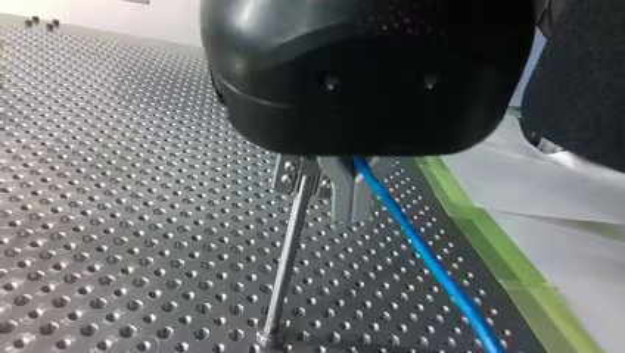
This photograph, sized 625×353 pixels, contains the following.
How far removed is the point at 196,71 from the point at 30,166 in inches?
13.77

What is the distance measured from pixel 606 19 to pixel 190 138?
672 mm

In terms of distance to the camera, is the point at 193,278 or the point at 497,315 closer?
the point at 193,278

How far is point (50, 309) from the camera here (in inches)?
9.94

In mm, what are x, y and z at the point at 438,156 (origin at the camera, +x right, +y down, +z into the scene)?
(158, -44, 584)

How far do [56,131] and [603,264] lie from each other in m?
0.54

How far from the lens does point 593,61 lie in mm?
734

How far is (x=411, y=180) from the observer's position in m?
0.51

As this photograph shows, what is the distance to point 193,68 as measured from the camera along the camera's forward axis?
679 millimetres

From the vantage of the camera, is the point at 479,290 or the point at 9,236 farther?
the point at 479,290

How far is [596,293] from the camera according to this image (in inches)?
15.31

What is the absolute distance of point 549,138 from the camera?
2.678 feet

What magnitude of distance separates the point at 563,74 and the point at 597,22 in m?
0.10

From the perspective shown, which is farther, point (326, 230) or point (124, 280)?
point (326, 230)

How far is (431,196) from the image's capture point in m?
0.48

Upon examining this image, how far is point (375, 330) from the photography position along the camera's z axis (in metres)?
0.30

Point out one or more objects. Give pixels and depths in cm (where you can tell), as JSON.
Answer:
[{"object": "thin upright post", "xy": [286, 258], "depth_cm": 23.8}, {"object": "blue cable", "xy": [426, 252]}]

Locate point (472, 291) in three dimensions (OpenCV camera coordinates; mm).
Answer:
(121, 80, 351)
